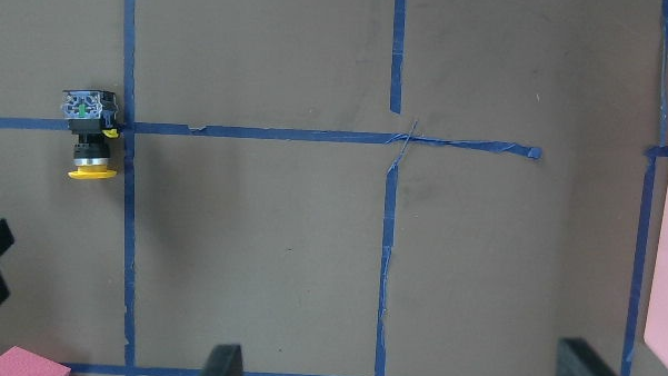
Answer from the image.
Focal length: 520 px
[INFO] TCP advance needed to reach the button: 28.7 centimetres.
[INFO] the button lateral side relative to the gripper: Left.
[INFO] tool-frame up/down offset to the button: 5.8 centimetres up.
